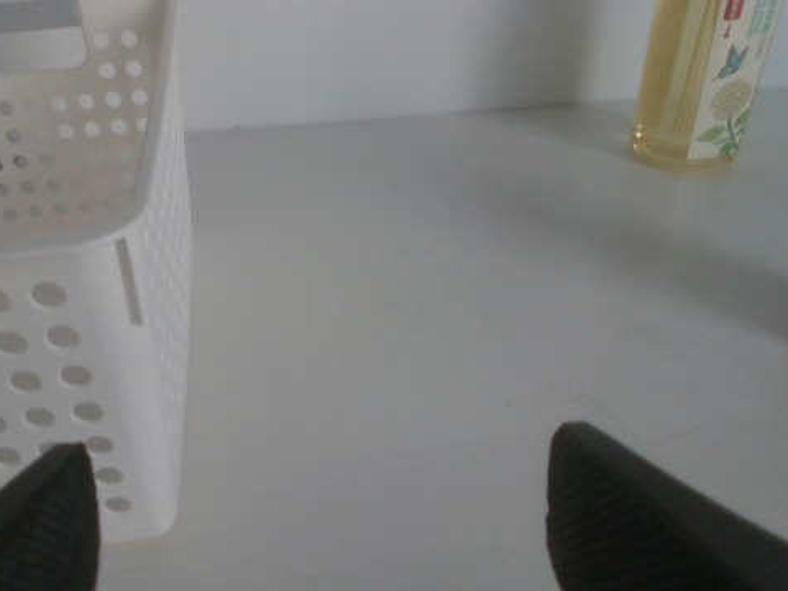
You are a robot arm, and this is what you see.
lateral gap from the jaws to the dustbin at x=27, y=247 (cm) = left by 7.6
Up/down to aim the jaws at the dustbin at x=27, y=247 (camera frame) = up
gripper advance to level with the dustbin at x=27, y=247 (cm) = 8.5
